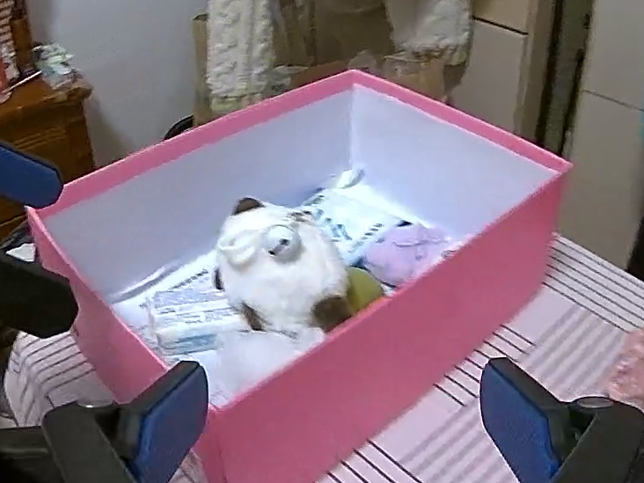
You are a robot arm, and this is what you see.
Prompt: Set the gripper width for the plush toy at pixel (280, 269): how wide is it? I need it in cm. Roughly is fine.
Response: 8

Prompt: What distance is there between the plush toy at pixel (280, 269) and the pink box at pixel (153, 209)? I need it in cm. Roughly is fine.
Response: 12

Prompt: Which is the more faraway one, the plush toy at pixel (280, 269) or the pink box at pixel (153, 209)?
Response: pink box

